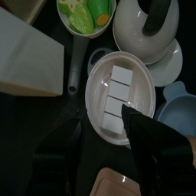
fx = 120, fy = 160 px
depth to the green toy vegetable at pixel (86, 14): 236 mm
3D distance between the green toy vegetable at pixel (86, 14) and the white oval dish at pixel (98, 73): 94 mm
farther item, the spot at (35, 125) vs the spot at (44, 93): the spot at (35, 125)
